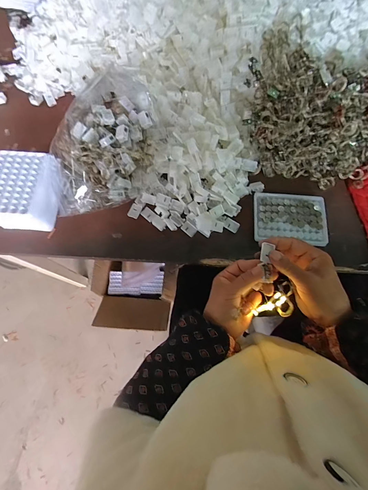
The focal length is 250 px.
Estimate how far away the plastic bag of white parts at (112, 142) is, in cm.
46.6
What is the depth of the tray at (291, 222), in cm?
45.4
